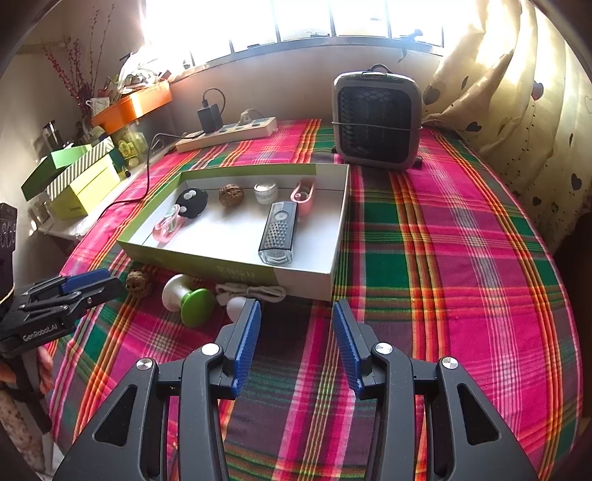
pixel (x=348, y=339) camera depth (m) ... 0.09
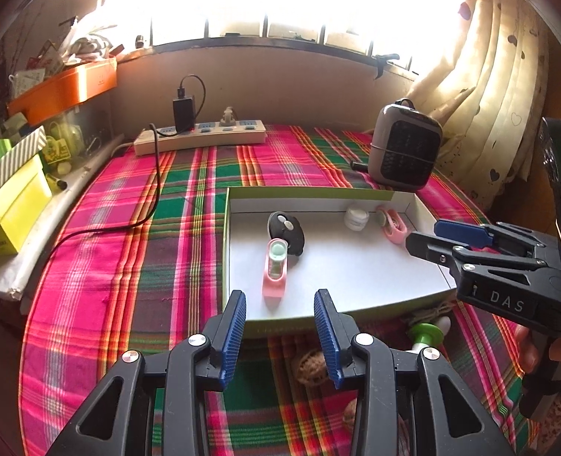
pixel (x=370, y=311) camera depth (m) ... 0.15
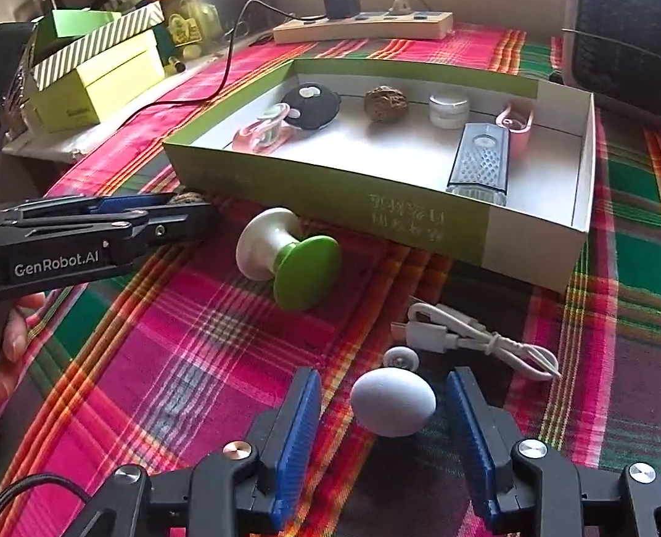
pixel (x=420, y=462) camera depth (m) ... 0.11
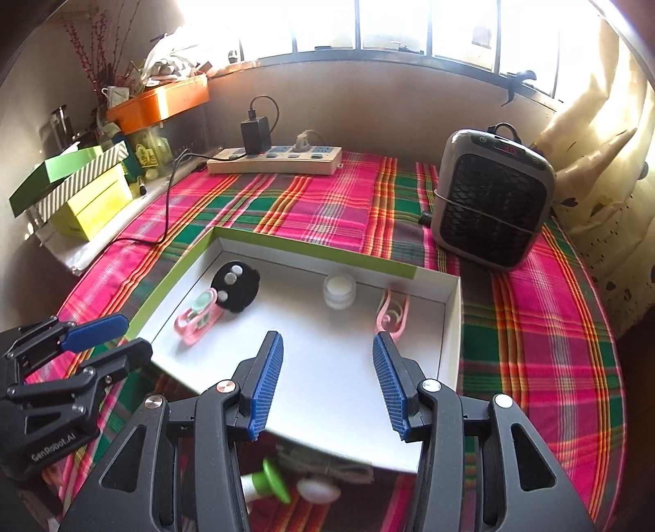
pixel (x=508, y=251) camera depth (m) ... 0.20
